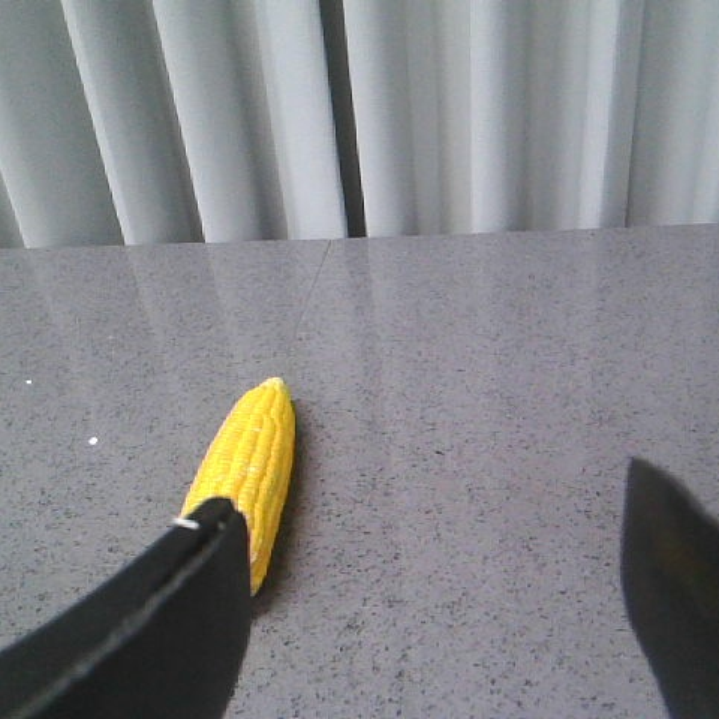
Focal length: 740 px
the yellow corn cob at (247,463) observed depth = 39 centimetres.
